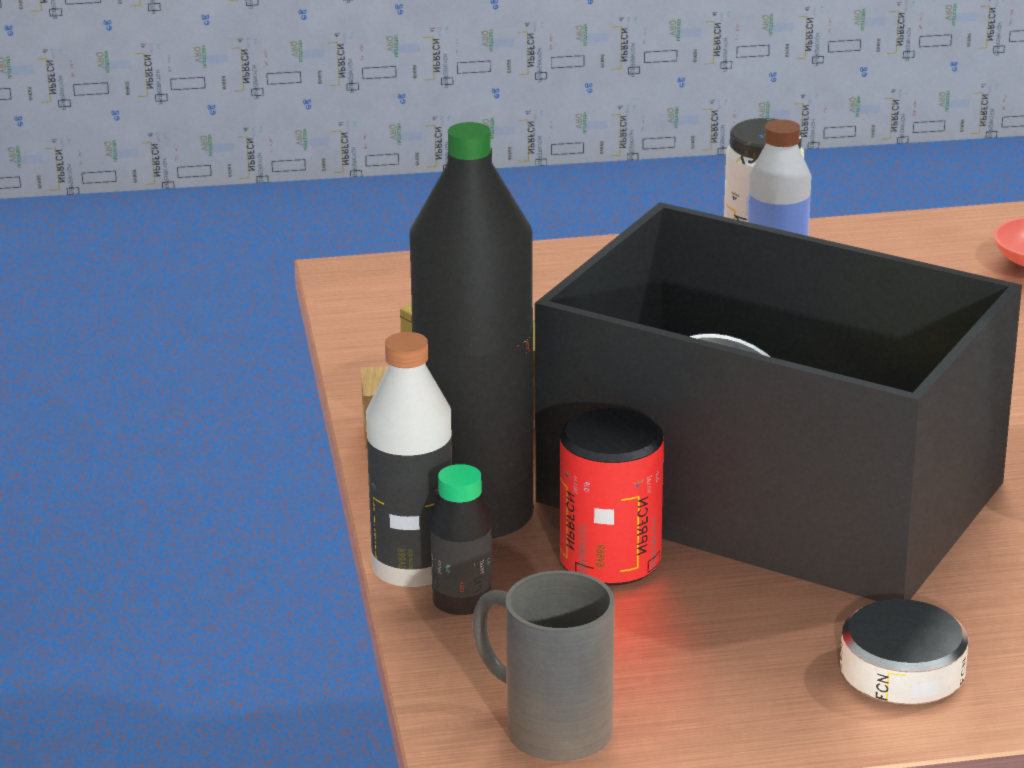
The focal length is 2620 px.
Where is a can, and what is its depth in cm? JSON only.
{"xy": [611, 495], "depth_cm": 185.2}
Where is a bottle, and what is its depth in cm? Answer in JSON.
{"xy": [460, 541], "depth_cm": 183.2}
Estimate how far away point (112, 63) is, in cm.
425.4
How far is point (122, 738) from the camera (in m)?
3.029
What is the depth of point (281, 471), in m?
3.557
